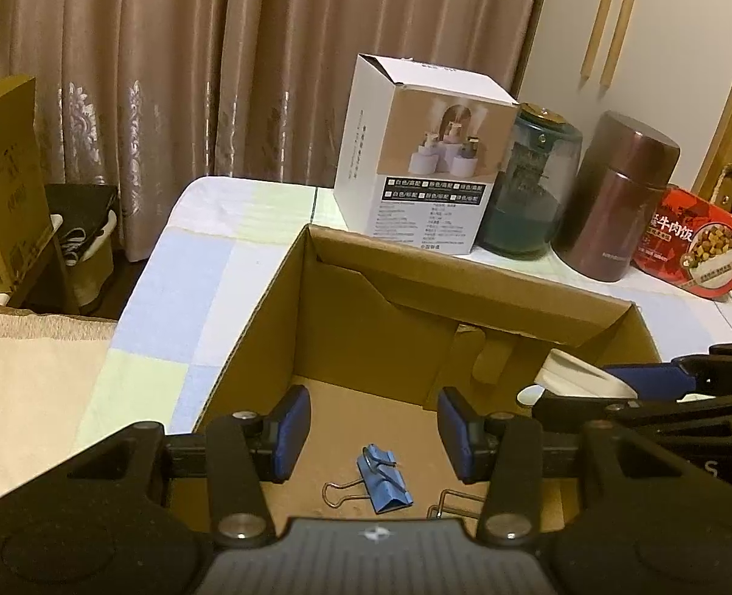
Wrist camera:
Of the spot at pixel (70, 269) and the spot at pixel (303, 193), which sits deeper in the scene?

The spot at pixel (70, 269)

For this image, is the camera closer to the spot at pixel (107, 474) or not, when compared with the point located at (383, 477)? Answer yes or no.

Yes

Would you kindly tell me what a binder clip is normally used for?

It is normally used to hold sheets of paper together.

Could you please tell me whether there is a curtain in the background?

Yes, there is.

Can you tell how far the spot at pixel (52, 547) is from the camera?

0.047 m

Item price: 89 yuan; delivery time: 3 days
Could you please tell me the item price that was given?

The item price given is 89 yuan.

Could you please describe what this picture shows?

A black gripper is held over an open cardboard box with a blue binder clip inside, on a table with a checked cloth that also holds a white and brown box, a jar, a flask and a red food package.

